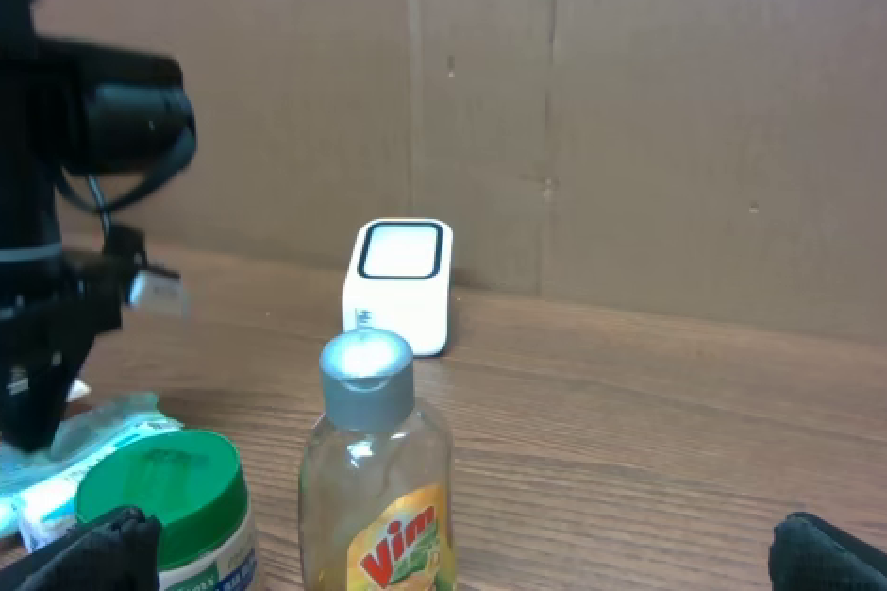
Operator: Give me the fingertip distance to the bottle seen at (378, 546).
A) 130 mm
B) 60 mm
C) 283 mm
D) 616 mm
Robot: A
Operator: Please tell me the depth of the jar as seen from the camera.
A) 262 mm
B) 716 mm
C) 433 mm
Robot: A
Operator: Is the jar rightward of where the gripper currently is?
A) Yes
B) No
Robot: B
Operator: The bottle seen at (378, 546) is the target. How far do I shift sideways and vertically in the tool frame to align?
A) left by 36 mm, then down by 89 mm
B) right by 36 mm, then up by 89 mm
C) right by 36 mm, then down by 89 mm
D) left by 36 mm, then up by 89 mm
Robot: A
